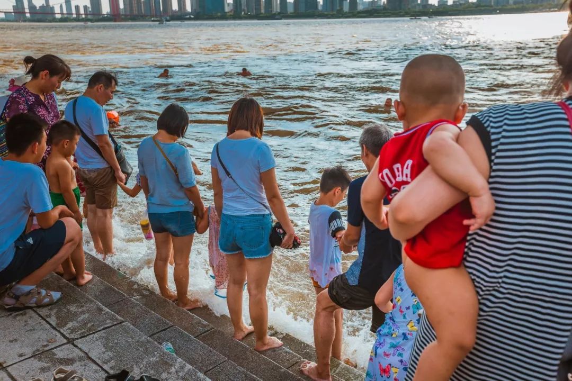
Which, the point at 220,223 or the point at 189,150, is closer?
the point at 220,223

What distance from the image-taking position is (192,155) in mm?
11430

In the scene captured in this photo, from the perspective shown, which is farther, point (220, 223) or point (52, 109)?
point (52, 109)

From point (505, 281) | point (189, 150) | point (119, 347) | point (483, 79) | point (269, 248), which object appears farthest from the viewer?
point (483, 79)

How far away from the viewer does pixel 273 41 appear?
200 feet

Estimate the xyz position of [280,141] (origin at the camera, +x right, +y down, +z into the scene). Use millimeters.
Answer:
(-133, -1305, 13016)

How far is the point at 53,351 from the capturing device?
3072 mm

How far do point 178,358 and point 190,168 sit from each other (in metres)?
1.77

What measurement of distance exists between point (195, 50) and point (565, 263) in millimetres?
49056

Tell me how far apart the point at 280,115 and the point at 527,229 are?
1502 centimetres

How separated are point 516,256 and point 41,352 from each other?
2.86 metres

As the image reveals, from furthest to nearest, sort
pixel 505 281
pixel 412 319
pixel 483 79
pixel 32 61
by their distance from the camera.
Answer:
pixel 483 79 → pixel 32 61 → pixel 412 319 → pixel 505 281

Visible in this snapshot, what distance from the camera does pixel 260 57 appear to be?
38406mm

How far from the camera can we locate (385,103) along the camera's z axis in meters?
17.1

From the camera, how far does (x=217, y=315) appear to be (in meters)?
4.71

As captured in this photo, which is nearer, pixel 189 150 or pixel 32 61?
pixel 32 61

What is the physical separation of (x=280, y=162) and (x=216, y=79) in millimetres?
15818

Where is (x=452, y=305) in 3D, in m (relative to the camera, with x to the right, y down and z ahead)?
(0.51, 0.36, 1.53)

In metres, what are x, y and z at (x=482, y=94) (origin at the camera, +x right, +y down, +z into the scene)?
(7.42, -3.64, 18.69)

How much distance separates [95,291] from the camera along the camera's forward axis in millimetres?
4270

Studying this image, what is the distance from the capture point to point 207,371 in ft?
10.0

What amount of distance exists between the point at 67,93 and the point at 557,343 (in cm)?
2169

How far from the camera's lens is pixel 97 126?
5.12m
